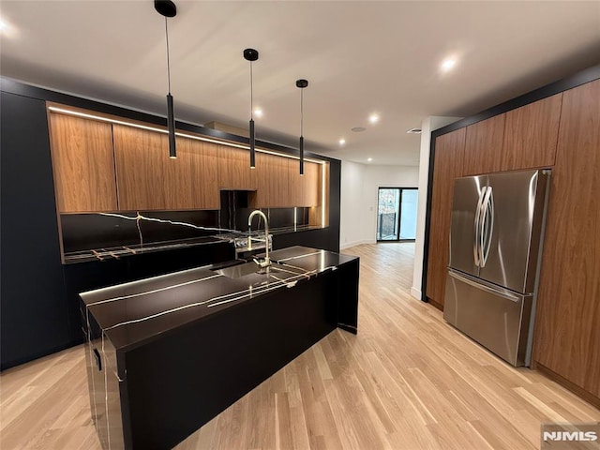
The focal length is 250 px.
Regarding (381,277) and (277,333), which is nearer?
(277,333)

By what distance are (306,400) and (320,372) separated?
340 millimetres

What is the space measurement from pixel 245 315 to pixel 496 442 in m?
1.83

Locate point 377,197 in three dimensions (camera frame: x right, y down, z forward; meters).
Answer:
(2.65, -0.95, 8.44)

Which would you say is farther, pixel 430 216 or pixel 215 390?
pixel 430 216

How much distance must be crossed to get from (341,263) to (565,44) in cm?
245

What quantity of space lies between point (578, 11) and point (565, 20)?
0.08m

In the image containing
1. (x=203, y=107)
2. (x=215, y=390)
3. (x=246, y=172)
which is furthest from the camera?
(x=246, y=172)

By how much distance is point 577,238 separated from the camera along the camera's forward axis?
1.90 metres

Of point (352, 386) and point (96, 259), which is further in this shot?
point (96, 259)

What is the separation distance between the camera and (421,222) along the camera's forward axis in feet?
12.0

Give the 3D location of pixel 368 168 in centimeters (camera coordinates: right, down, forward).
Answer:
(230, -189, 821)

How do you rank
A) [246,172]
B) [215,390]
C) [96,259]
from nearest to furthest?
[215,390] < [96,259] < [246,172]

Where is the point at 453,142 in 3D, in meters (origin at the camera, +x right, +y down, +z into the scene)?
(1.90, -1.03, 3.06)

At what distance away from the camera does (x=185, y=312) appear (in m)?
1.39

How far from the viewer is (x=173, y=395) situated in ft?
4.88

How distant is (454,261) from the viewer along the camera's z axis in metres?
2.91

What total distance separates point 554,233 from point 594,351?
2.89 feet

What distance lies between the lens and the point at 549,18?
1599mm

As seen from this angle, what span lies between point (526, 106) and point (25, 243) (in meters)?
4.66

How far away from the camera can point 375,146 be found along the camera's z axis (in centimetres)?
546

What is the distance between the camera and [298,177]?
5.14 m

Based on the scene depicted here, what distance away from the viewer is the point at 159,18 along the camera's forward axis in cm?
163
